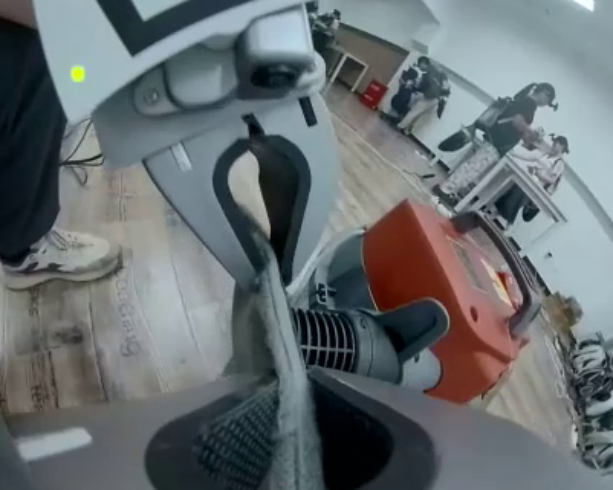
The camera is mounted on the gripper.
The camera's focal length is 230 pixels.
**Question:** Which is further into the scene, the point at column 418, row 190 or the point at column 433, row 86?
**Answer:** point at column 433, row 86

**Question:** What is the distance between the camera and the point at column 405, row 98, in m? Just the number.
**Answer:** 3.82

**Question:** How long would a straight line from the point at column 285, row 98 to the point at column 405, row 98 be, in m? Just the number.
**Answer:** 4.97

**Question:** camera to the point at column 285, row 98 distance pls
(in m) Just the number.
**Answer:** 0.10

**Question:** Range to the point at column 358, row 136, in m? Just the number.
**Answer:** 2.14

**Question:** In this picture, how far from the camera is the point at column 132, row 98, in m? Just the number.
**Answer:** 0.07

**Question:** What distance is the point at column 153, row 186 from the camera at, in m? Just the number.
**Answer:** 0.63

